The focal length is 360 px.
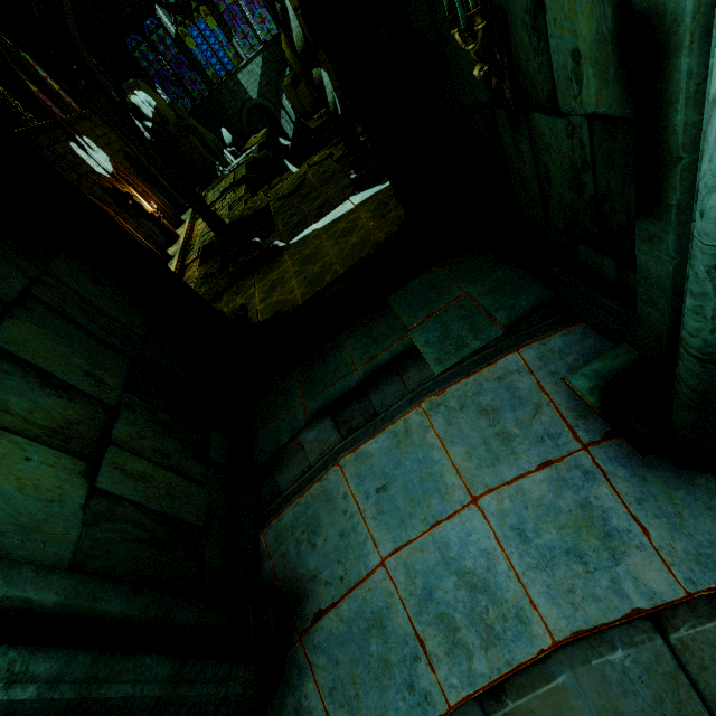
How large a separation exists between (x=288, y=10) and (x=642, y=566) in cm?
1054

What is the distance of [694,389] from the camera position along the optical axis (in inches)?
64.4

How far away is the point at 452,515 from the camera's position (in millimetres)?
2789

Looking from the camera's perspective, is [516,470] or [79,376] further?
[79,376]

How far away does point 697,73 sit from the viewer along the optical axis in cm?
98

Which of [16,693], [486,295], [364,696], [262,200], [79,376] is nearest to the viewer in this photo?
[16,693]

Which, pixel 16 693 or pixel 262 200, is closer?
pixel 16 693

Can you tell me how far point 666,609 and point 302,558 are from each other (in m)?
2.57

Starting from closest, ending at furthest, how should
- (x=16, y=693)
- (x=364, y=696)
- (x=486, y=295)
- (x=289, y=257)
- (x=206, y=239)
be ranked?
(x=16, y=693), (x=364, y=696), (x=486, y=295), (x=289, y=257), (x=206, y=239)

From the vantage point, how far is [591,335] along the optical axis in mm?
3072

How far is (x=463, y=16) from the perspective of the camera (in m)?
2.26

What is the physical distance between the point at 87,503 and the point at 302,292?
19.7 ft

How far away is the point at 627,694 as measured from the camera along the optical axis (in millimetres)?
1833

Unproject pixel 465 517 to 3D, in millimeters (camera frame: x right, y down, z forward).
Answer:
(823, 1215, 2729)

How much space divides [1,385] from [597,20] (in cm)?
418

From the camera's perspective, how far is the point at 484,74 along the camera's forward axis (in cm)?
250

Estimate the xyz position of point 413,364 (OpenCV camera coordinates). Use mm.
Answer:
(609, 68, 3938)

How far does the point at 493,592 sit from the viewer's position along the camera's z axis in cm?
237

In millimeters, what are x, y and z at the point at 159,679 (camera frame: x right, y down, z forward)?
(-1132, 1834, 2041)

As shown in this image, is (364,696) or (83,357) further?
(83,357)

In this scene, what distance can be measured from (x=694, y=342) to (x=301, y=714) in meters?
3.29

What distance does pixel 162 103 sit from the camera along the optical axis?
28.0 metres

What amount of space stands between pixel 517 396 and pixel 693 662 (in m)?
1.79
